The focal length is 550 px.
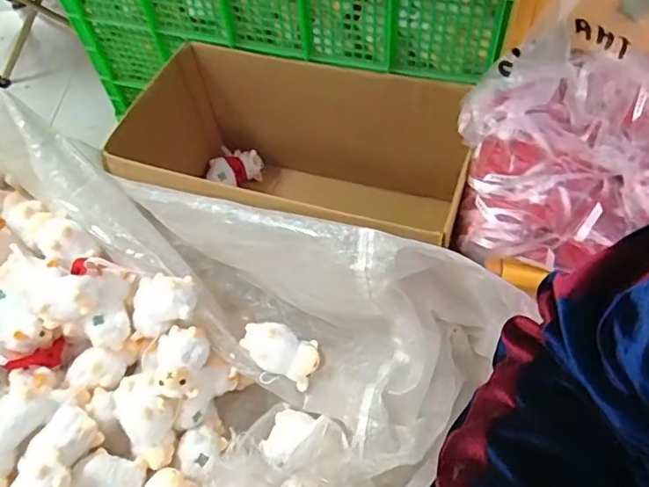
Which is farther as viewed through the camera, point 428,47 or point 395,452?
point 428,47

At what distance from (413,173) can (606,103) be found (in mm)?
377

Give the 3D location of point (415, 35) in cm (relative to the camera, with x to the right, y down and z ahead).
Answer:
(13.7, -31.2, 82.2)

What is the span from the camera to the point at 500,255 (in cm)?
71.0

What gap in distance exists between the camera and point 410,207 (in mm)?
1109

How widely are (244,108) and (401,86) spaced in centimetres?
31.6

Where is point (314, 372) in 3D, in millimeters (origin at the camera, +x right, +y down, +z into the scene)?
(-15, 190, 808)

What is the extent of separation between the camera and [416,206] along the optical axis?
1.10 m

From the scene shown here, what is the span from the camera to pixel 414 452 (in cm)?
66.0

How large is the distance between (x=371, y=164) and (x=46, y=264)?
0.59 m

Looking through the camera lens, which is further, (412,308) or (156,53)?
(156,53)

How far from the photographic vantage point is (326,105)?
974 mm

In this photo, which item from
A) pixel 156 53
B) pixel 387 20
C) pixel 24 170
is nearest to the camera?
pixel 387 20

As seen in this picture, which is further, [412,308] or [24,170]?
[24,170]

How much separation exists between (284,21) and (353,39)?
4.58 inches

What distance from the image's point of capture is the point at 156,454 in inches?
29.15

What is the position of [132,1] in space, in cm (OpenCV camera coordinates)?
(-33.0, -41.7, 94.1)

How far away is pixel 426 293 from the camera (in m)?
0.71

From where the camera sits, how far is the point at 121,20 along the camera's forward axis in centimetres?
98.6

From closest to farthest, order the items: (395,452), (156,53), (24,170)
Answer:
(395,452) < (24,170) < (156,53)

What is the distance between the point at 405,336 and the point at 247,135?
56.4 cm

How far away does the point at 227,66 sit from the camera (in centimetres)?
96.2

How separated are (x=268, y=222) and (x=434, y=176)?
42.8 cm
